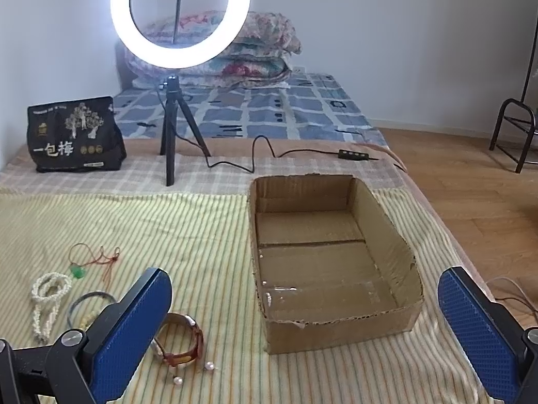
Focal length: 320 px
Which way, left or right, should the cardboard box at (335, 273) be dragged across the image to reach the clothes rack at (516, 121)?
Right
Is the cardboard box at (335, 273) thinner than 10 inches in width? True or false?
True
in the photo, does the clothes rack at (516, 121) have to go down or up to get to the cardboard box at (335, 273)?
Down
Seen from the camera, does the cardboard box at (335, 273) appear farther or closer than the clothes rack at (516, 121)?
Closer
